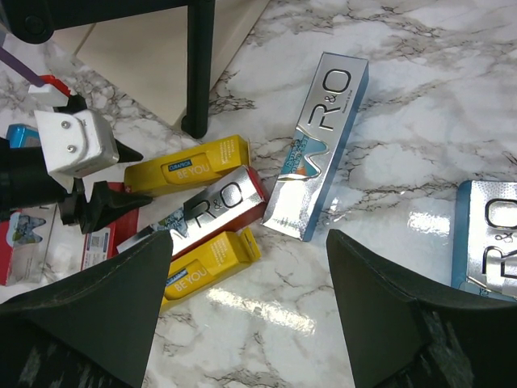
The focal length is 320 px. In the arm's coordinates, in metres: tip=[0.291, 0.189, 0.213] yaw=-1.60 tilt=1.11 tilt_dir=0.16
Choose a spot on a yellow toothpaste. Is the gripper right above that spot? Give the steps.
Yellow toothpaste: at (198, 166)
Spot straight below the gripper: (322, 249)
Offset right in the picture ≈ -0.134 m
Offset up in the picture ≈ 0.098 m
Picture right, in the arm's axes = (cos(yaw), sin(yaw)) = (cos(-1.60), sin(-1.60)) = (-0.029, -1.000)
Picture up, in the arm's axes = (-sin(yaw), cos(yaw)) = (1.000, -0.029)
Move = offset right × picture right + offset up × picture up = -0.134 × (-0.029, -1.000) + 0.098 × (1.000, -0.029) = (0.102, 0.131) m
Goal = tip + move = (0.291, 0.189) + (0.102, 0.131) = (0.393, 0.320) m
Distance to move = √(0.102² + 0.131²) = 0.166 m
Lined up (within 0.02 m)? 0.166 ≥ 0.02, so no
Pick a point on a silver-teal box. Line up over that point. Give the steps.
Silver-teal box: at (336, 92)
Spot straight below the gripper: (322, 249)
Offset right in the picture ≈ 0.029 m
Offset up in the picture ≈ 0.149 m
Picture right, in the arm's axes = (cos(yaw), sin(yaw)) = (cos(-1.60), sin(-1.60)) = (-0.029, -1.000)
Picture up, in the arm's axes = (-sin(yaw), cos(yaw)) = (1.000, -0.029)
Move = offset right × picture right + offset up × picture up = 0.029 × (-0.029, -1.000) + 0.149 × (1.000, -0.029) = (0.148, -0.033) m
Goal = tip + move = (0.291, 0.189) + (0.148, -0.033) = (0.439, 0.156) m
Distance to move = √(0.148² + (-0.033)²) = 0.152 m
Lined up before the move (within 0.02 m)? 0.152 ≥ 0.02, so no
